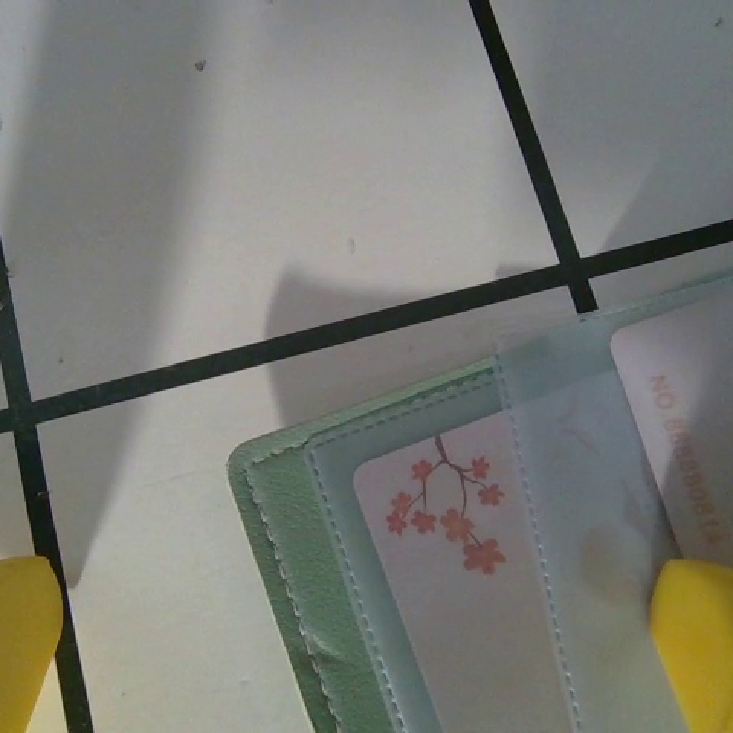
Question: How far is the card seen at (727, 374) displaced sideways from the gripper fingers?
Answer: Right 2.4 inches.

Question: How much does the wrist need to advance for the fingertips to be even with the card seen at (727, 374)?
Answer: ~0.8 inches.

Question: Where does the card seen at (727, 374) lie vertically with respect to the gripper's line of approach, according to the wrist camera?
Answer: Up 1.1 inches.

